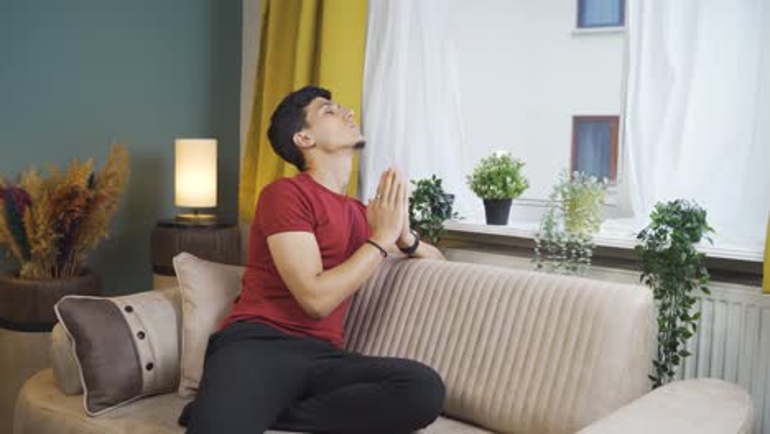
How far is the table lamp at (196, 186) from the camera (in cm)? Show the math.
Edges: (197, 137), (196, 224)
Actual size ≈ 33.6 cm
Size in the image = √((197 − 196)² + (224 − 137)²) = 87 px
Focal length ≈ 800 px
Distance = focal length × actual size ÷ size in the image = 800 × 33.6 ÷ 87 = 309.0 cm
